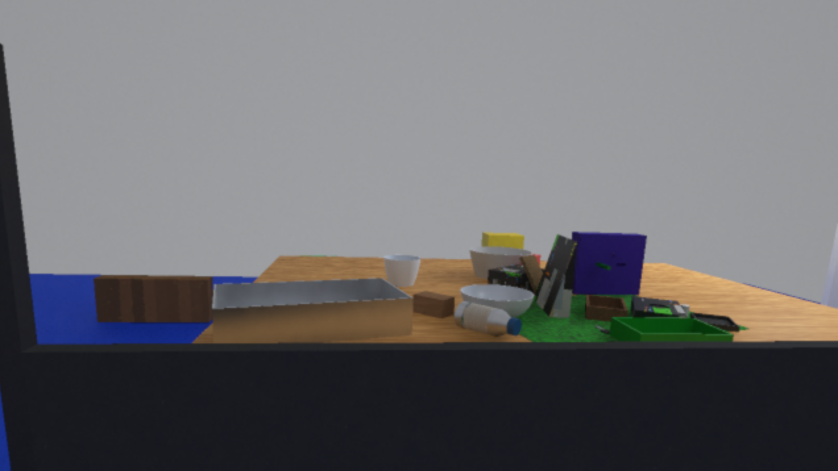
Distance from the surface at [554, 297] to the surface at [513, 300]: 5.6 in
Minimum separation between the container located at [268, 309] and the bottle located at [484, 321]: 3.4 in
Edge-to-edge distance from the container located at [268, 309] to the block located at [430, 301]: 2.2 in
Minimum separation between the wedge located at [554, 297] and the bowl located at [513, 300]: 2.1 in
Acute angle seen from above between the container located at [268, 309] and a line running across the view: 22°
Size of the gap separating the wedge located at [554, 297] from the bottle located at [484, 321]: 6.6 in
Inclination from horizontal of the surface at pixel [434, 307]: 89°
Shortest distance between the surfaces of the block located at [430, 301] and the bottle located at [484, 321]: 2.2 in
